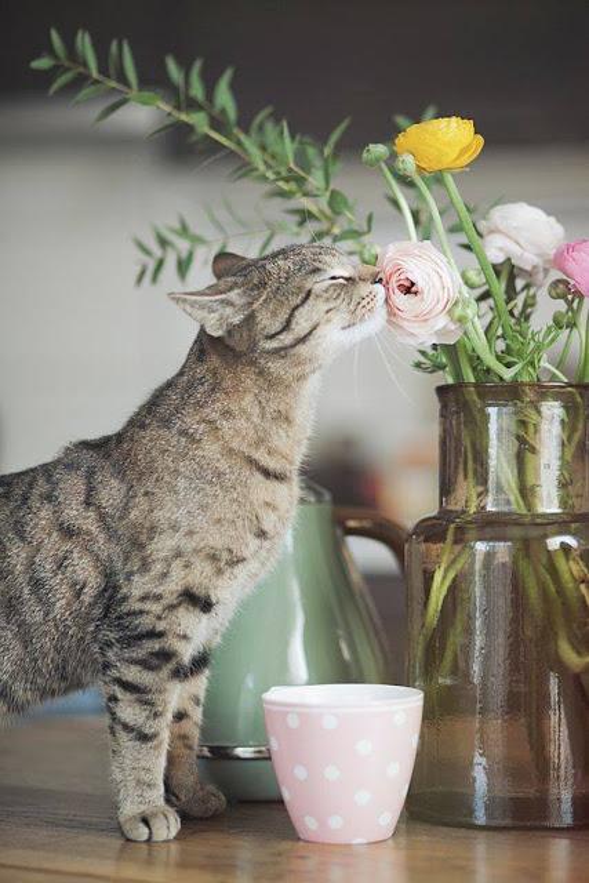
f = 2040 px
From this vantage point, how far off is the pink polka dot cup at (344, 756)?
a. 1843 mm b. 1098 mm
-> b
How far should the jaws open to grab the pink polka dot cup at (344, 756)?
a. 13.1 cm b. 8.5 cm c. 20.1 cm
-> b
